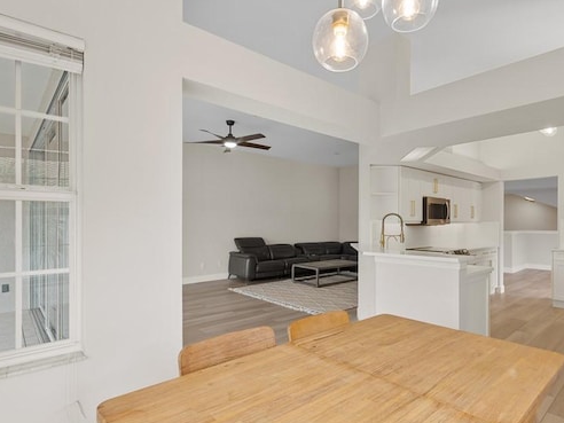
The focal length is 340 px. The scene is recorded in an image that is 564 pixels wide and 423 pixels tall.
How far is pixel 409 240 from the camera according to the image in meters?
5.86

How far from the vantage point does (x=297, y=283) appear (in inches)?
268

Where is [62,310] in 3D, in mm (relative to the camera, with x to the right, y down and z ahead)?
(-1121, 509, 1848)

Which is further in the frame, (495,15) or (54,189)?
(495,15)

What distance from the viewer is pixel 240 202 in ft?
26.0

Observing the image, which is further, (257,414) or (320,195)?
(320,195)

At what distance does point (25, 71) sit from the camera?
69.5 inches

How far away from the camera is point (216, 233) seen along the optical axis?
24.8 ft

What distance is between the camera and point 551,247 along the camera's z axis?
27.2ft

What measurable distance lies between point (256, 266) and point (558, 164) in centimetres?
583

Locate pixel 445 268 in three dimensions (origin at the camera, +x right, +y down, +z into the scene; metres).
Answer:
(1.49, 0.52, 2.98)

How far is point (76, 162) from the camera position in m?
1.85

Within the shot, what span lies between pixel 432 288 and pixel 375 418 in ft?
8.15

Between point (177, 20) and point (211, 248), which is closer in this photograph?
point (177, 20)

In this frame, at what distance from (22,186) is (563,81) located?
133 inches

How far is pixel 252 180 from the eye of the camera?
26.6 feet

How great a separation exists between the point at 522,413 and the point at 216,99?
2.47 meters

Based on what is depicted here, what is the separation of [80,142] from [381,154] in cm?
297

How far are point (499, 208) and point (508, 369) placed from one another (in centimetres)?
667

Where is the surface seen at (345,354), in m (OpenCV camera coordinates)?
(0.26, 0.58, 1.35)

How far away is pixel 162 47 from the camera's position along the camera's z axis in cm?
210

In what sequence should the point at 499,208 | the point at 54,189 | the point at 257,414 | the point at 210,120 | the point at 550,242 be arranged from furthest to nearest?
the point at 550,242 > the point at 499,208 > the point at 210,120 > the point at 54,189 > the point at 257,414

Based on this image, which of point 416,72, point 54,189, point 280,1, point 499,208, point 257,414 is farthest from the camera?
point 499,208
